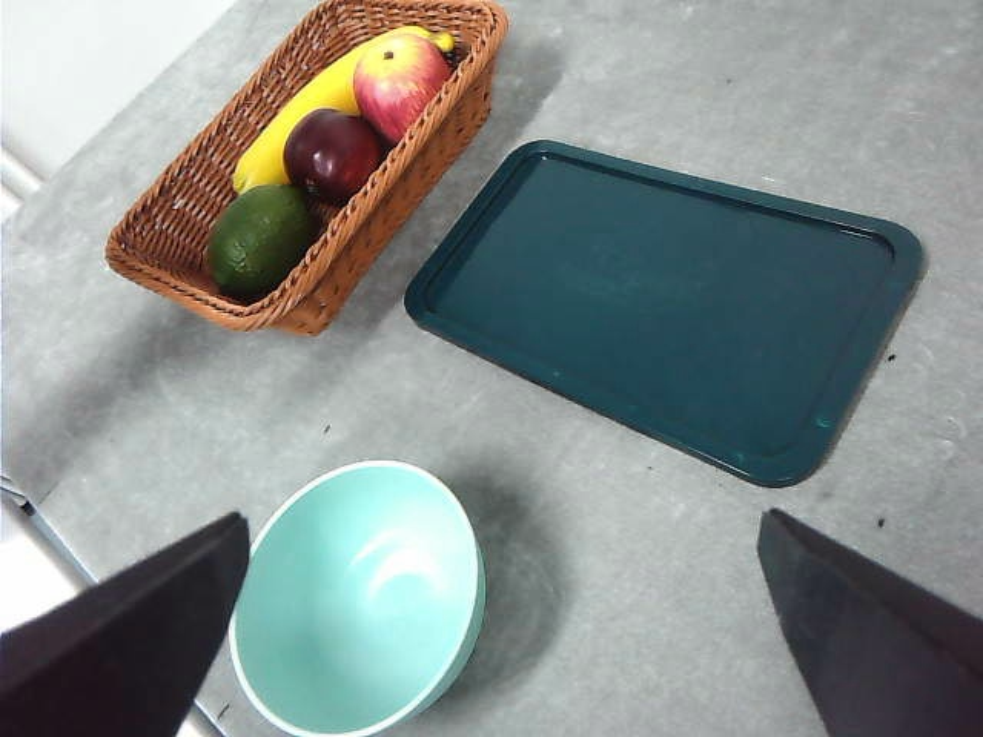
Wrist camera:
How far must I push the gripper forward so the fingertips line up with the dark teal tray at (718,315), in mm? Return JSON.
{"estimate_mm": 257}
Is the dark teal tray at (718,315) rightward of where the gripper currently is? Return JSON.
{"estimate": true}
